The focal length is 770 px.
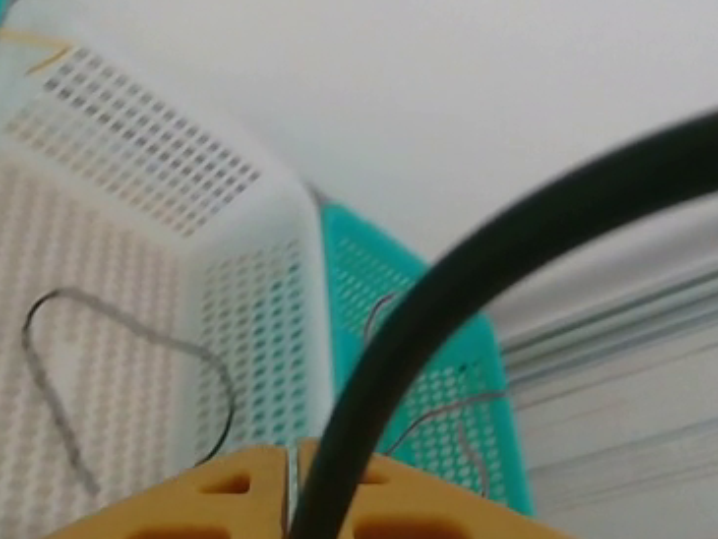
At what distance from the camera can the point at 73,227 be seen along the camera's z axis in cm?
49.8

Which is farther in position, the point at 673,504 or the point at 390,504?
the point at 673,504

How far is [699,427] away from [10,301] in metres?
0.680

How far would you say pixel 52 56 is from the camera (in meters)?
0.434

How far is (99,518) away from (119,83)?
438mm

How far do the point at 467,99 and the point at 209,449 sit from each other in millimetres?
371

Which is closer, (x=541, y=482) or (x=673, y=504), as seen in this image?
(x=673, y=504)

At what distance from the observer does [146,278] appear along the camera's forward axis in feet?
1.769

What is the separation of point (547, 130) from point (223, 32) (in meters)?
0.314

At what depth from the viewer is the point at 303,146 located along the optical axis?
708 millimetres

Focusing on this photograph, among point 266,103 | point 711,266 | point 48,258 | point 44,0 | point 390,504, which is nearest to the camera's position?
point 390,504

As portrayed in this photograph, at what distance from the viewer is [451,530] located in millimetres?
74

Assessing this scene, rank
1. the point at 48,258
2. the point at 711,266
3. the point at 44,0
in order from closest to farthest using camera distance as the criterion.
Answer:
the point at 44,0
the point at 48,258
the point at 711,266

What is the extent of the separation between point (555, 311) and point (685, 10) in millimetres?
426

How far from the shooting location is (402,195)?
785 mm

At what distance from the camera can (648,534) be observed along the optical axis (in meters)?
0.813

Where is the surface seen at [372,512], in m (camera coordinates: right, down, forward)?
(0.001, 0.023, 0.075)

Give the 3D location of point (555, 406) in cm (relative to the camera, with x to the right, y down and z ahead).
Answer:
(22.2, 15.3, 91.9)

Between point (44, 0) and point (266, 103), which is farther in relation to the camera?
point (266, 103)

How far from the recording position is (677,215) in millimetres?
865

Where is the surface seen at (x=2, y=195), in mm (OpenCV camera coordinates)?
(-222, -46, 458)

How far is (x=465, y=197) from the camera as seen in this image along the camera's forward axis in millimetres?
793

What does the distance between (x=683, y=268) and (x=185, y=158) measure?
1.974ft
